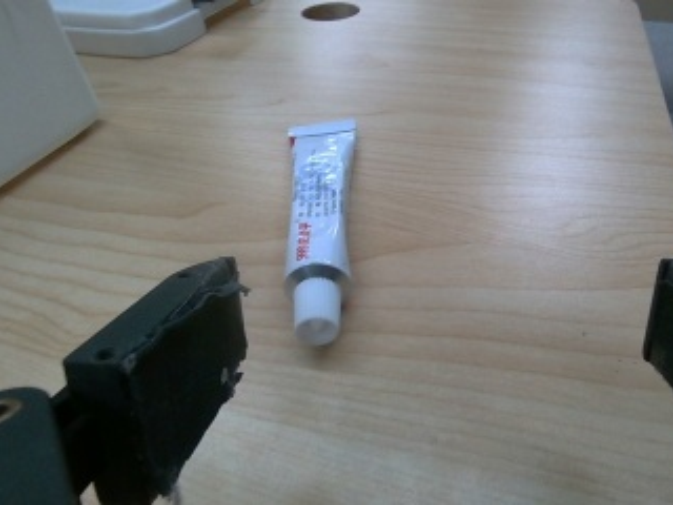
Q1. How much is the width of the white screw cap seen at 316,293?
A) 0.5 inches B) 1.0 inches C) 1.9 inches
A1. A

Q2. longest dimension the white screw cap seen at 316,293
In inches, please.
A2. 0.8 inches

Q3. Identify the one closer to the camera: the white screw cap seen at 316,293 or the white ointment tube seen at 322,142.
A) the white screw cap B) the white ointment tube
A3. A

